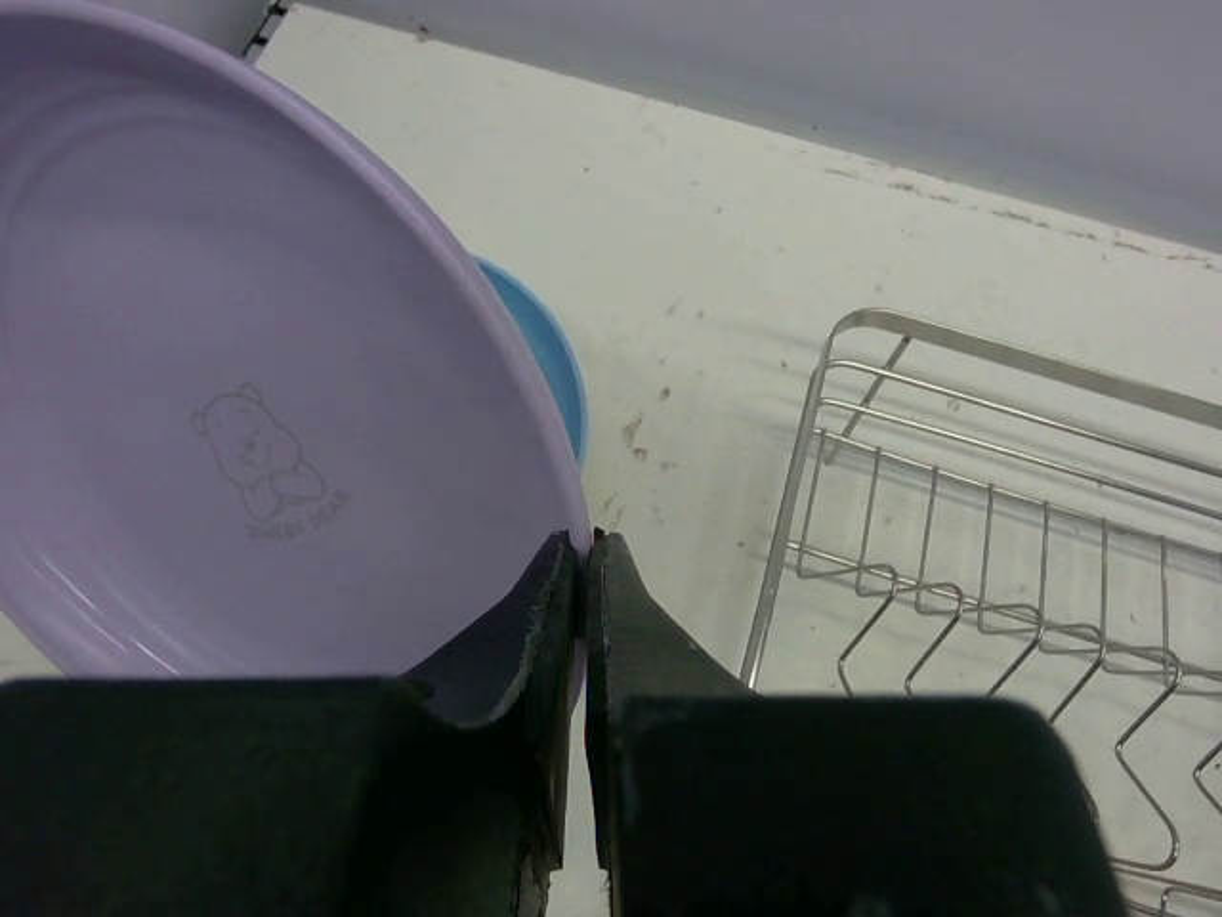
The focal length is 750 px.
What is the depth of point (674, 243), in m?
0.443
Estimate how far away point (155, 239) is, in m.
0.171
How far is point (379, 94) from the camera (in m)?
0.467
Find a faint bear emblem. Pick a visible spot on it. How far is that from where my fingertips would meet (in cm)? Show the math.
Where the fingertips would meet: at (581, 587), depth ≈ 14.8 cm
Faint bear emblem: at (256, 449), depth ≈ 19.3 cm
Forward = object depth − fingertip depth = 19.3 − 14.8 = 4.5 cm
Right of the fingertips ≈ -8.7 cm
Down from the fingertips ≈ -2.8 cm
Straight-line distance = √(forward² + right² + down²) = √(4.5² + (-8.7)² + (-2.8)²) = 10.2 cm
